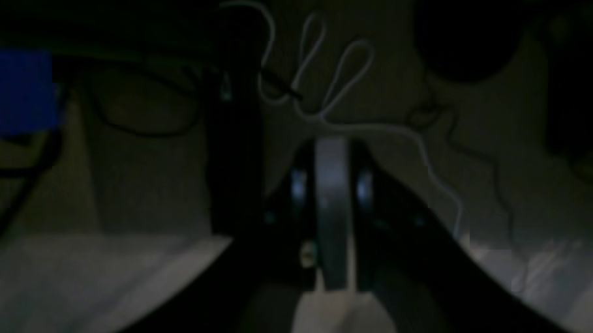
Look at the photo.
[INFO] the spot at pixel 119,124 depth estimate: 30.2 inches
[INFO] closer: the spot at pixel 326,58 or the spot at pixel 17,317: The spot at pixel 326,58
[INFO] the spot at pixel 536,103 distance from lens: 25.8 inches
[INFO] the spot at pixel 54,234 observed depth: 32.8 inches
